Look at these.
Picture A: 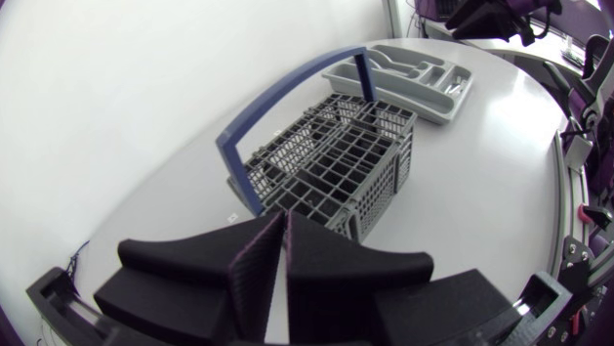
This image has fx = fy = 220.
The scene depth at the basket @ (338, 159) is 23.5 centimeters.
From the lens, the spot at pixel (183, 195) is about 45.7 centimeters away.
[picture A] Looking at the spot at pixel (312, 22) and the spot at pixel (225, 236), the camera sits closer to the spot at pixel (225, 236).
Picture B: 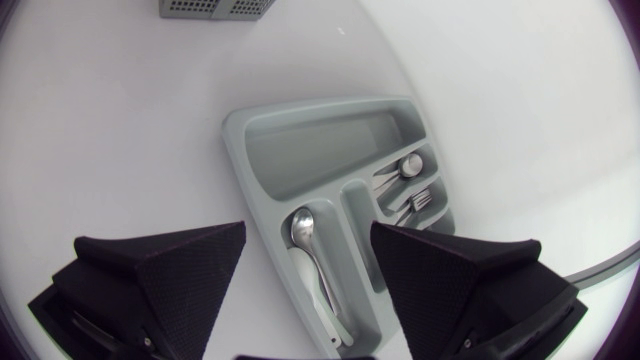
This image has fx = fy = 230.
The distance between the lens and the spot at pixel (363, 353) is 18.5 centimeters.
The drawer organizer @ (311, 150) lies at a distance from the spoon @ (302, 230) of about 9.2 centimeters.
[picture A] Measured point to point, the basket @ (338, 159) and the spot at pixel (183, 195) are 39.6 centimeters apart.
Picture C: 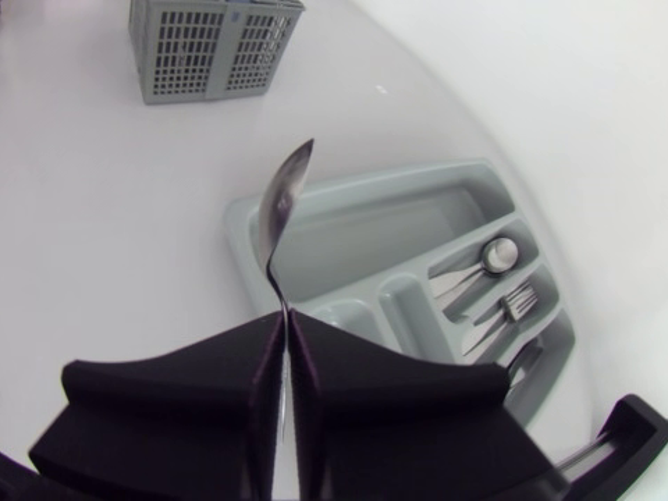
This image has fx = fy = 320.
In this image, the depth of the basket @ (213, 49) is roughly 22.5 centimeters.
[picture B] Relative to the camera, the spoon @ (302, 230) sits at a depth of 21.0 centimeters.
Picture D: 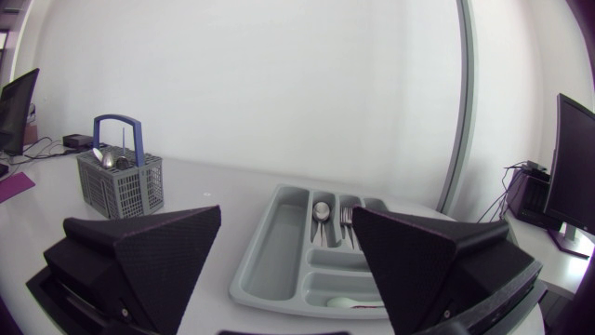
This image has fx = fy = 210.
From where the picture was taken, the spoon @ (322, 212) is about 49.4 centimeters away.
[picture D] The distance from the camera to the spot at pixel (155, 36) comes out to 72.0 centimeters.
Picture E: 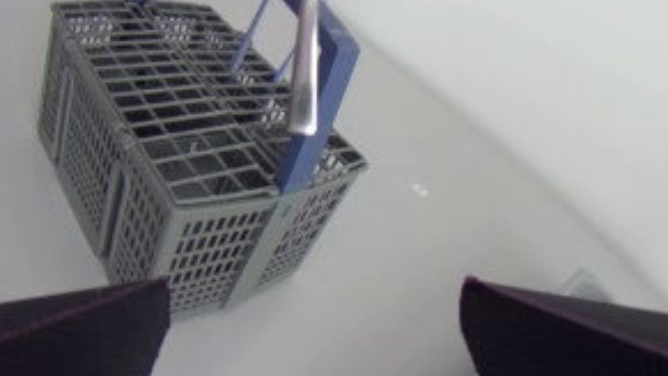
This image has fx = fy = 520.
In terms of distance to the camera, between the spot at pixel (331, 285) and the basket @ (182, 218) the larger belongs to the spot at pixel (331, 285).
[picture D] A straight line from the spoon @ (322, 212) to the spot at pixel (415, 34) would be 82.3 centimeters long.
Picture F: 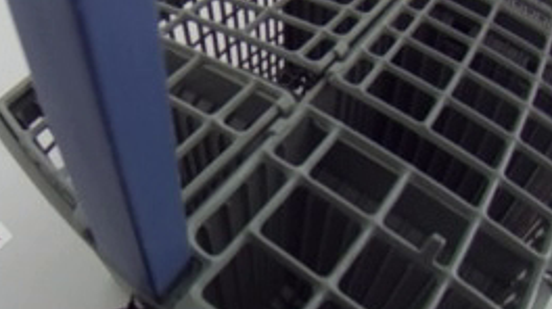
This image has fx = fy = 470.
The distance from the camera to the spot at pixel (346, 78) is 12.2 centimeters.
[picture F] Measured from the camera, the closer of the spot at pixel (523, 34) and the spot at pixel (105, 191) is the spot at pixel (105, 191).
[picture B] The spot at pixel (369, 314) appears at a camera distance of 20.1 centimeters.
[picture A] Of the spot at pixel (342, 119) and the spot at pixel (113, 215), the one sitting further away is the spot at pixel (113, 215).
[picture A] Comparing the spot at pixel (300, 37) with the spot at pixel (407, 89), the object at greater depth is the spot at pixel (300, 37).
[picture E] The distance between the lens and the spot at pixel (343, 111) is 65.3 centimeters.
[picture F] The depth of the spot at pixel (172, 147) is 6.5 centimeters.
